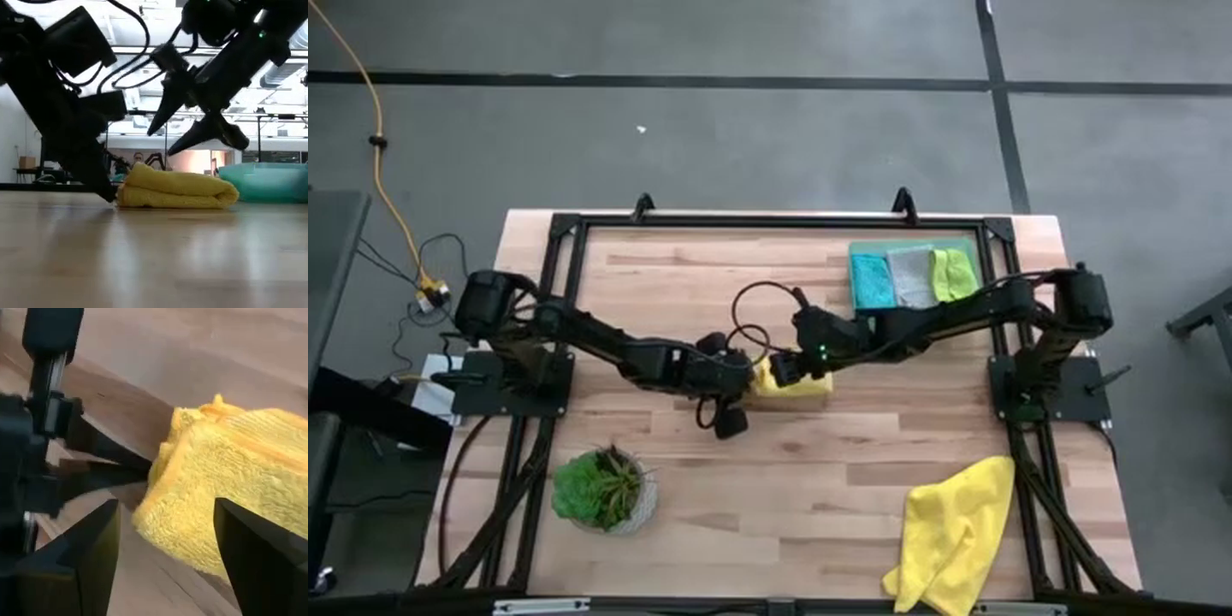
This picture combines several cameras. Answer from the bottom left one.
- From the wrist camera, does the folded towel at 275,492 show up left or right of the gripper?
- right
- How far off is the folded towel at 275,492 from whoever took this picture?
- 147 mm
